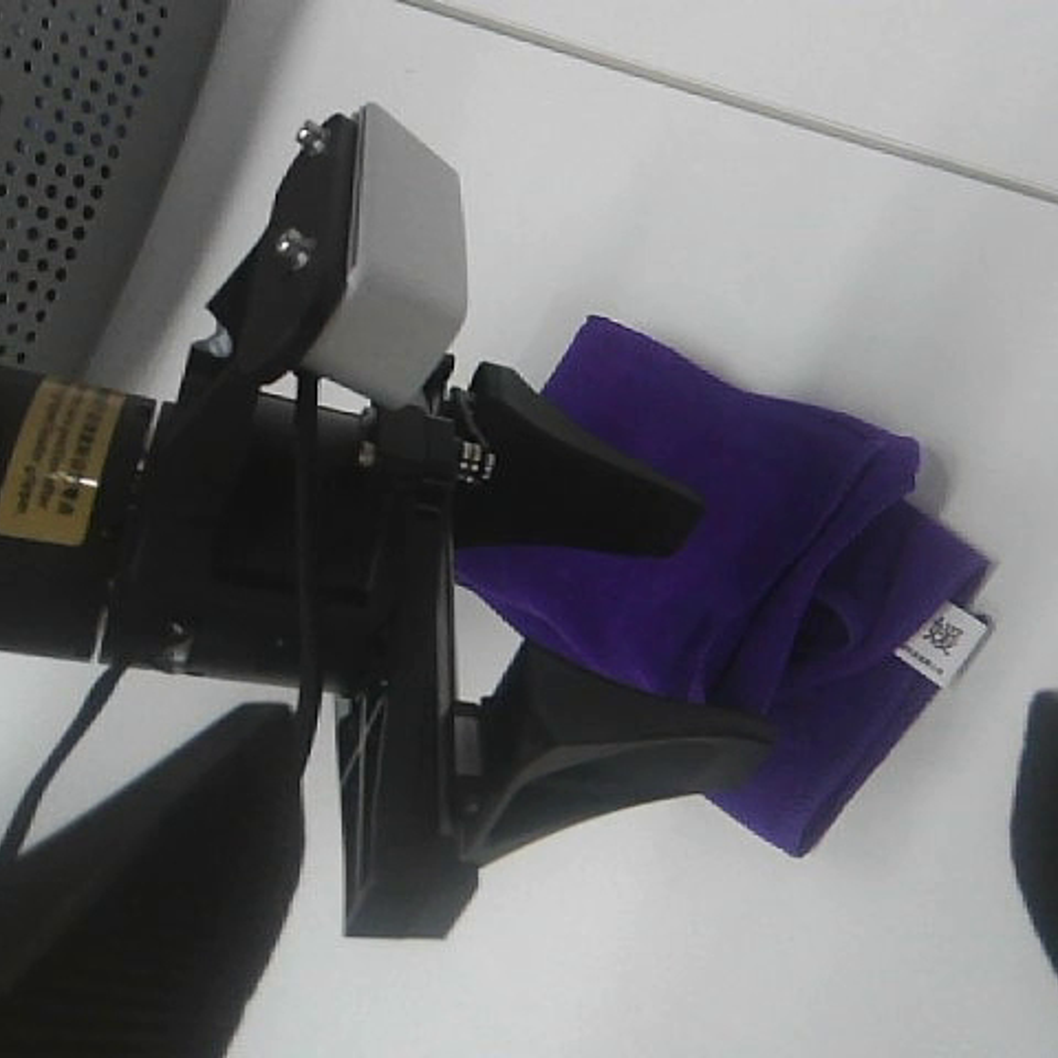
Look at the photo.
> Which 3D move takes the towel located at [807, 574] to the tag located at [944, 644], stated as camera left/right, up/down and forward/back distances?
right 0.04 metres; down 0.02 metres; back 0.00 metres
> Does the tag span more than 0.044 metres in width? (Y/N)
N
